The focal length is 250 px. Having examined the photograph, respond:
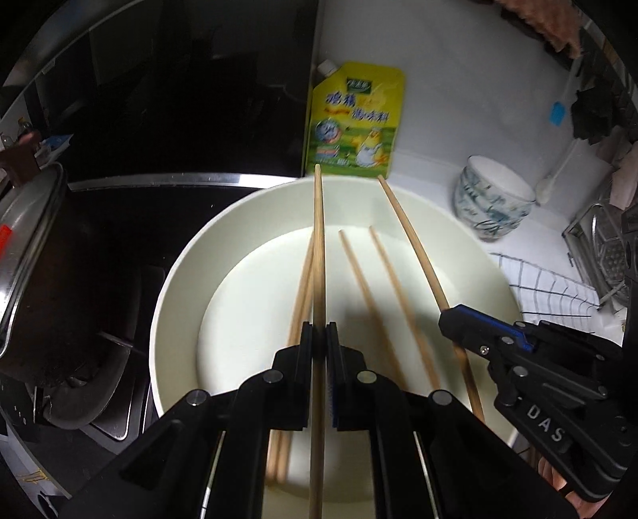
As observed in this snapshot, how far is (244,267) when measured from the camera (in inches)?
8.53

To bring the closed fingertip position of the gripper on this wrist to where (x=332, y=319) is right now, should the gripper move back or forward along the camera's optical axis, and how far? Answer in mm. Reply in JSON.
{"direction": "forward", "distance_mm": 71}

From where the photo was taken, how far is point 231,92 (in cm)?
21.0

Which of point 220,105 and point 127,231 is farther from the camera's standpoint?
point 127,231

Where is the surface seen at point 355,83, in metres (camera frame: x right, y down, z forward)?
(0.048, -0.242, 0.252)

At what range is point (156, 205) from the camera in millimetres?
283

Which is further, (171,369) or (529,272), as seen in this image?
(529,272)

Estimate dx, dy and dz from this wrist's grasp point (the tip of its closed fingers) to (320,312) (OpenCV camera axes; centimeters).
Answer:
(0.1, -1.0, 0.1)

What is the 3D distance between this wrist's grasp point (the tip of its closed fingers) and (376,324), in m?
0.089

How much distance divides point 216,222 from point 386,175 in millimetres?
275

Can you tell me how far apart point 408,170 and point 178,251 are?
35.6 cm

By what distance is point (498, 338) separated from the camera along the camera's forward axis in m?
0.095

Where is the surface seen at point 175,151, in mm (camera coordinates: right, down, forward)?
(-202, -164, 274)

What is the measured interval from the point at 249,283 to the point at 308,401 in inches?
6.01

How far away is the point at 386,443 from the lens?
5.1cm

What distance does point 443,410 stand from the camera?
60 mm

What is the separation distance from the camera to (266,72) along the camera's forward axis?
0.631 ft

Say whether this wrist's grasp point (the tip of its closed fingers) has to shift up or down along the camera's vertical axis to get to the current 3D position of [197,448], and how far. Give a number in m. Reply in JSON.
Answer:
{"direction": "down", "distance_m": 0.017}

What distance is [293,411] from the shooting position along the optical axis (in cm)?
6.6

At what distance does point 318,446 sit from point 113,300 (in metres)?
0.196

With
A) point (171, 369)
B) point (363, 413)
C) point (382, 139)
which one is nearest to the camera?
point (363, 413)

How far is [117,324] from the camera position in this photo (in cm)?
14.5

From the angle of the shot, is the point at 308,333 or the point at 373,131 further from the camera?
the point at 373,131

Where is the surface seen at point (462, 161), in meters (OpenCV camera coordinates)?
(0.243, -0.179, 0.332)

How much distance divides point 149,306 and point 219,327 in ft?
0.257

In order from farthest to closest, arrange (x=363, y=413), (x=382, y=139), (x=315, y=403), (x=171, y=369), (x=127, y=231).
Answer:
1. (x=382, y=139)
2. (x=127, y=231)
3. (x=171, y=369)
4. (x=315, y=403)
5. (x=363, y=413)

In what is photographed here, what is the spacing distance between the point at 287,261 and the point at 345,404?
0.168 metres
